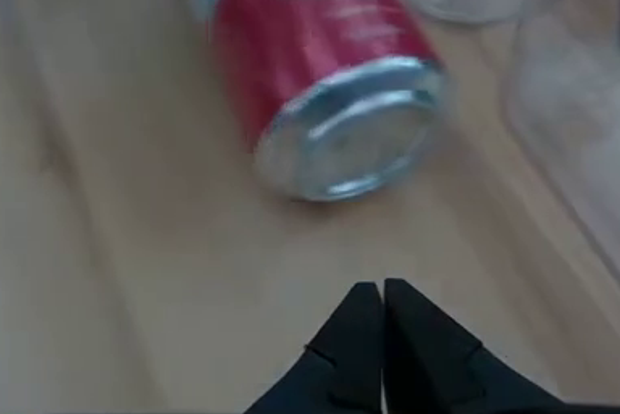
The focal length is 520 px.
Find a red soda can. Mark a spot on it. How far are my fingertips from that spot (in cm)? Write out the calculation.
Where the fingertips would meet: pixel (367, 301), depth ~ 10.9 cm
Red soda can: pixel (331, 63), depth ~ 15.5 cm
Forward = object depth - fingertip depth = 15.5 - 10.9 = 4.6 cm
Right of the fingertips ~ -0.6 cm
Down from the fingertips ~ -6.2 cm
Distance = sqrt(forward**2 + right**2 + down**2) = sqrt(4.6**2 + (-0.6)**2 + (-6.2)**2) = 7.7 cm
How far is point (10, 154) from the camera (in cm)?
20.8
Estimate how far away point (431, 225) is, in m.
0.19
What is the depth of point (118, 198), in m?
0.20
